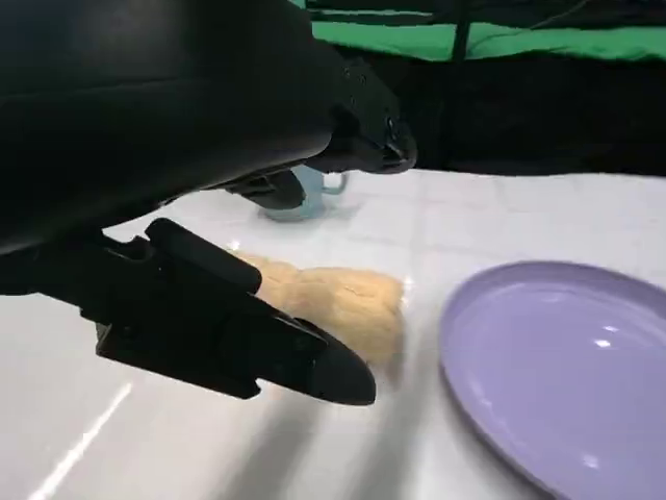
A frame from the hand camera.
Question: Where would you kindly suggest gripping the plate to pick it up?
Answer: By its raised rim

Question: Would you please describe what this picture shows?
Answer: A black gripper reaches over a white tabletop holding a tan, cloth-like item, a purple plate and a light blue mug, with dark and green material in the background.

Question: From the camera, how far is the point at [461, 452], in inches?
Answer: ~8.9 inches.

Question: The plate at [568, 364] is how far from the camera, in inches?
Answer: ~10.5 inches.

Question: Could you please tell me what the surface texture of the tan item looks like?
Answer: Soft and ridged

